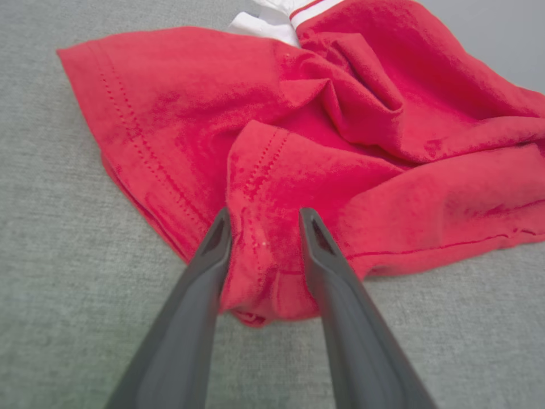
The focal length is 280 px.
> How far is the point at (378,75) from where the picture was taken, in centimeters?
about 15.7 cm
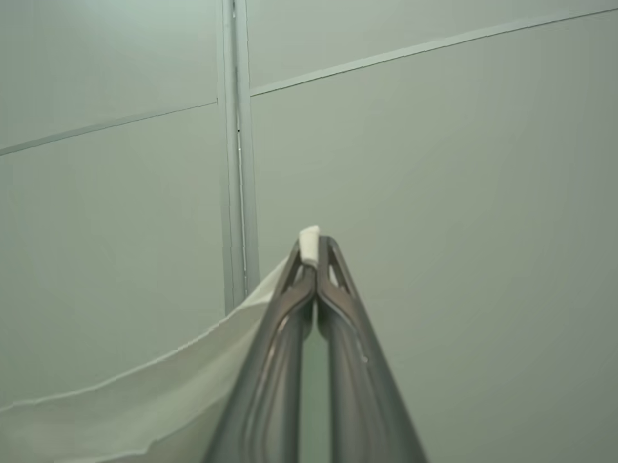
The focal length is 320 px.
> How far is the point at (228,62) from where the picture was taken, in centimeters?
about 72.7 cm
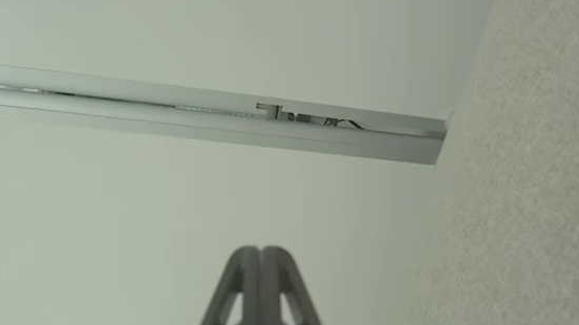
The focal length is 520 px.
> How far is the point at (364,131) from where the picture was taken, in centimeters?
about 74.5 cm
